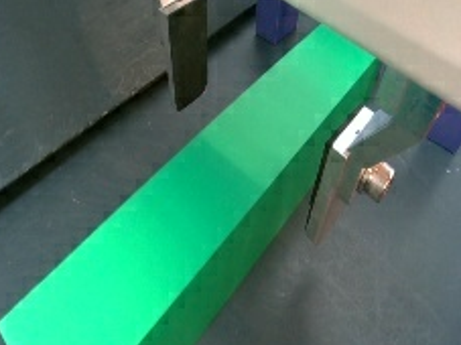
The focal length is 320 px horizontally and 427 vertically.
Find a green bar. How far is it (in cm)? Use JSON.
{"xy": [96, 341], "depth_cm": 9.4}
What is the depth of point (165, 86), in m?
0.218
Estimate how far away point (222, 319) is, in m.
0.137
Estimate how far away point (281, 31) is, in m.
0.241
